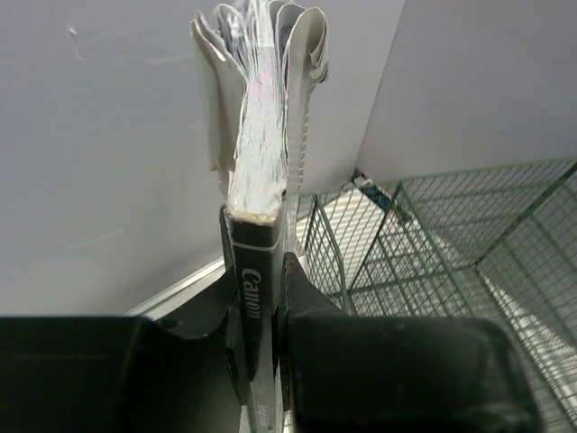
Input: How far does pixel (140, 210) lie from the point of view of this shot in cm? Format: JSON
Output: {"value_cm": 43}
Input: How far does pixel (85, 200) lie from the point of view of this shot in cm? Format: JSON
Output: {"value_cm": 37}
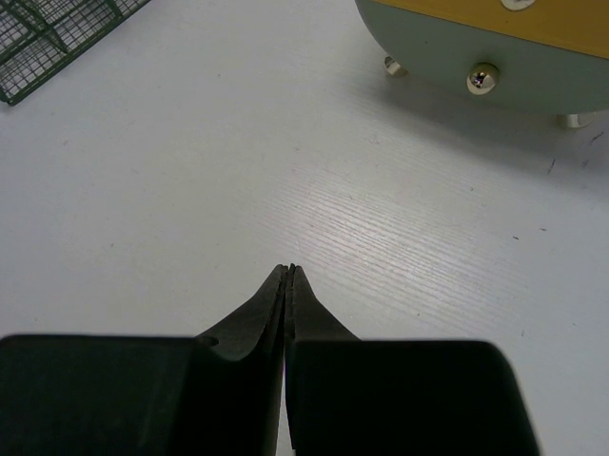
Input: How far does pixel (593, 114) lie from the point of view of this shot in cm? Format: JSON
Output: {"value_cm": 30}
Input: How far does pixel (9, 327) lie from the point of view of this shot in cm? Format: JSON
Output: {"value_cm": 36}
